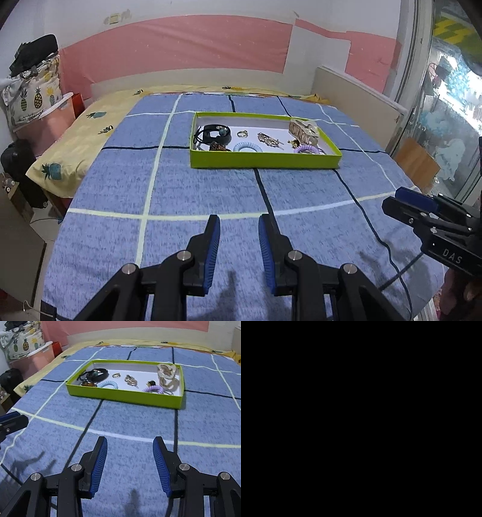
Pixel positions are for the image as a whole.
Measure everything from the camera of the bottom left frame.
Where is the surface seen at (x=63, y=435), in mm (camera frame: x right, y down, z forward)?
(-112, 33, 257)

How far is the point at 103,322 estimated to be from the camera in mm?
1318

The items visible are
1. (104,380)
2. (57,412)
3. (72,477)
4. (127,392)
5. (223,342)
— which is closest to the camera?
(72,477)

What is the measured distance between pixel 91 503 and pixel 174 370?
1.050 feet

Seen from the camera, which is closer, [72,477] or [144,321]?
[72,477]

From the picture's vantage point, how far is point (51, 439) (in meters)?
0.250

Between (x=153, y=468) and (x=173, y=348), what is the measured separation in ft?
1.585

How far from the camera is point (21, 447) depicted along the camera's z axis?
23.9 centimetres

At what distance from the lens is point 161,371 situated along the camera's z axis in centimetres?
31.9

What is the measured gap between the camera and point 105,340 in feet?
4.865

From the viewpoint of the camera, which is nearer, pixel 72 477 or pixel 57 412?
pixel 72 477

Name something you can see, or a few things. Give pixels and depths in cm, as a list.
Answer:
- pineapple bag (25, 348): 104.9 cm
- blanket (210, 425): 23.2 cm

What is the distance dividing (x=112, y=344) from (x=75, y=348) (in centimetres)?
46.6

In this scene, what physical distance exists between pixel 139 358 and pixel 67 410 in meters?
0.308

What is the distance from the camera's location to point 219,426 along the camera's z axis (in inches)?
8.90

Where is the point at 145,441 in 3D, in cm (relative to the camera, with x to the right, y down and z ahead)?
(4.2, 3.7, 23.0)

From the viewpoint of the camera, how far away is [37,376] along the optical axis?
1066 mm

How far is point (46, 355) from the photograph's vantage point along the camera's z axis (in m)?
1.293
